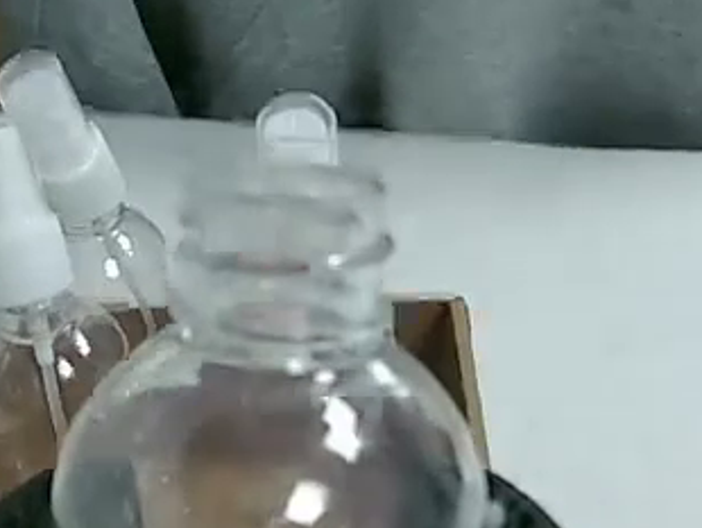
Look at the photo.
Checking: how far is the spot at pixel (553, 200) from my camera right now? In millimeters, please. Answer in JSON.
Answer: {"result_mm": 444}
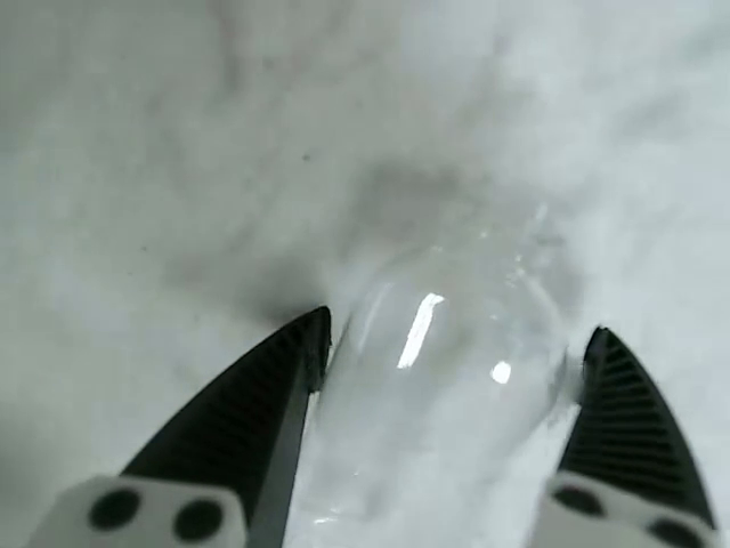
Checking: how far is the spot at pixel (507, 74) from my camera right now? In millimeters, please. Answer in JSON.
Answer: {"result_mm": 125}
